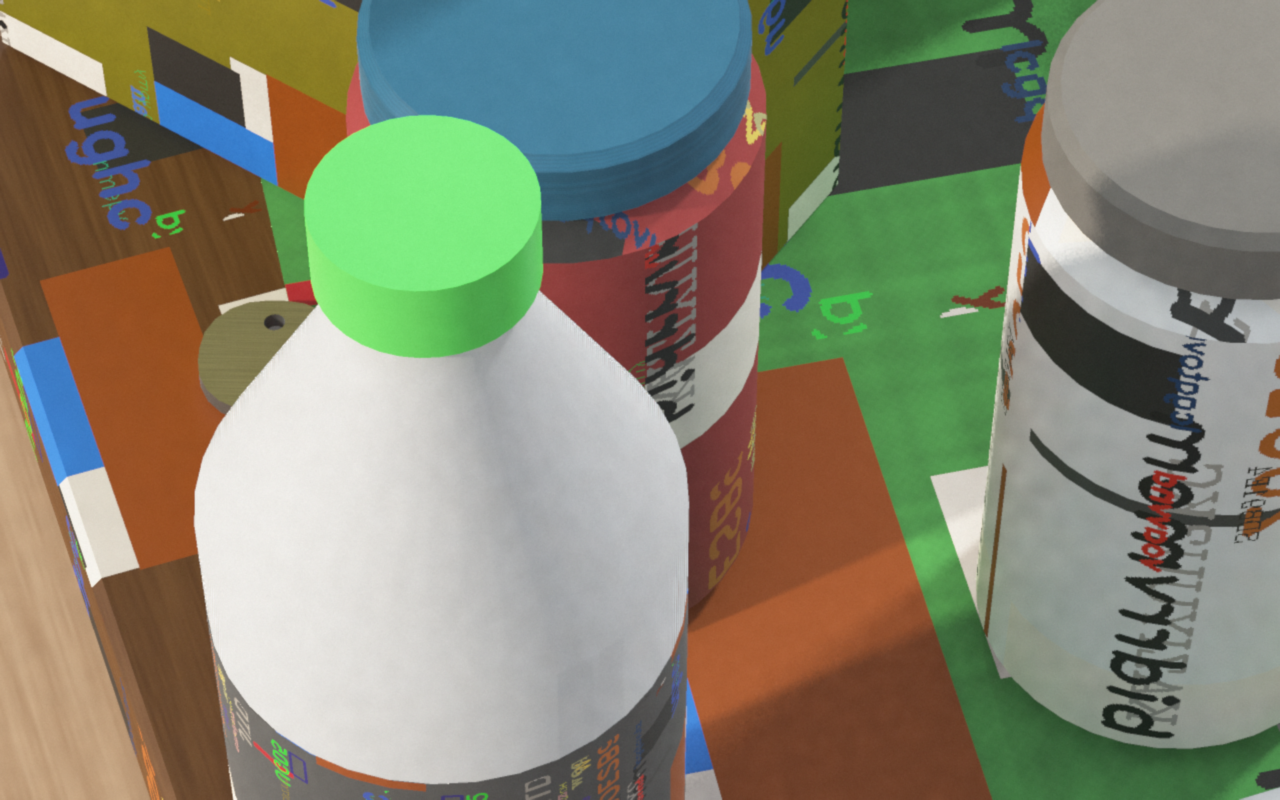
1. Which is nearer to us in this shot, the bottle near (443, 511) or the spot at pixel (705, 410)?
the bottle near (443, 511)
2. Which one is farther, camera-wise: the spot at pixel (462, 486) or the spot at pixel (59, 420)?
the spot at pixel (59, 420)
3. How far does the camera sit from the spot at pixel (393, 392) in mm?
509 mm
